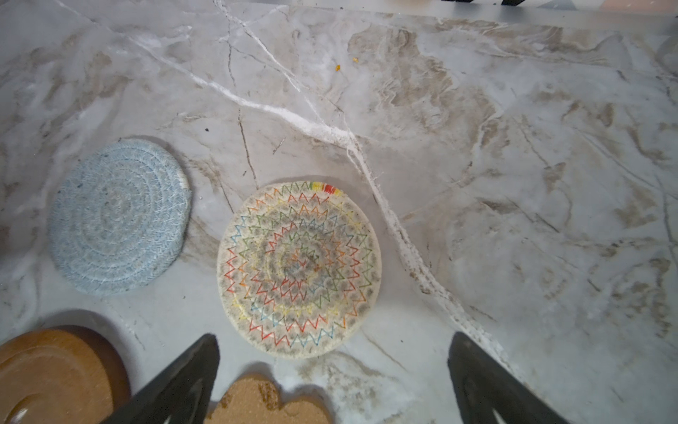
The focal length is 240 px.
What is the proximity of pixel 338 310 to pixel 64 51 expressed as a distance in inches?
12.51

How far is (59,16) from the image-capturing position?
22.4 cm

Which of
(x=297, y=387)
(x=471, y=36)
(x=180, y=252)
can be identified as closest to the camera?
(x=297, y=387)

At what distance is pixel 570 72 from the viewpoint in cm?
17.5

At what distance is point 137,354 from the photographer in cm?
15.3

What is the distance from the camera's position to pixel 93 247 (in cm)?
16.7

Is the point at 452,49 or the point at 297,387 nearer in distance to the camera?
the point at 297,387

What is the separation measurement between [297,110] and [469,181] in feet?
0.441

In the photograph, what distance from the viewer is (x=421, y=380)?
13.9 cm

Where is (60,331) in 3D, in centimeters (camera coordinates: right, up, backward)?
(-17.2, -7.2, -15.0)

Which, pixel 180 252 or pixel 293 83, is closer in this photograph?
pixel 180 252

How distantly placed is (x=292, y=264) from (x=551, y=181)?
0.593 feet

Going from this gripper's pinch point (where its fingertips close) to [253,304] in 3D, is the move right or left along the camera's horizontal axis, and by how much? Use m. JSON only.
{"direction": "left", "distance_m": 0.050}

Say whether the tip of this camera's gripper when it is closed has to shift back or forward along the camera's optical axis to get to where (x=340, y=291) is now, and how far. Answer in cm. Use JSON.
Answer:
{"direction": "forward", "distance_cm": 5.5}

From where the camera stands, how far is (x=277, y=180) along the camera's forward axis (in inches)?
6.87

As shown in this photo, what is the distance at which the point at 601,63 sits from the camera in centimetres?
17.5

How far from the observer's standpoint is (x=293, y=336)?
0.471 feet

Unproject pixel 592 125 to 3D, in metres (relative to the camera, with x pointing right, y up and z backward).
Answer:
(0.180, 0.055, -0.165)

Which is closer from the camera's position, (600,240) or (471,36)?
(600,240)

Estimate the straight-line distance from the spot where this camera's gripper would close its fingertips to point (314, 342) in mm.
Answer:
54

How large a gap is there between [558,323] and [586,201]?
7.6cm

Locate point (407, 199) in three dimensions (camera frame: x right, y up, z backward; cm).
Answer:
(5.0, 0.7, -16.3)

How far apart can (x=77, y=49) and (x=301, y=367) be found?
0.315m

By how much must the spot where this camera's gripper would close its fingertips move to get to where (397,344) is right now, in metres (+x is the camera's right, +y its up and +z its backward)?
(0.040, -0.026, -0.050)

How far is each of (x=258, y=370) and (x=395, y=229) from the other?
119 millimetres

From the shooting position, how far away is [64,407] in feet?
0.472

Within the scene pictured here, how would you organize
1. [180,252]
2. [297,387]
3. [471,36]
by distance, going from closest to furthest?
[297,387]
[180,252]
[471,36]
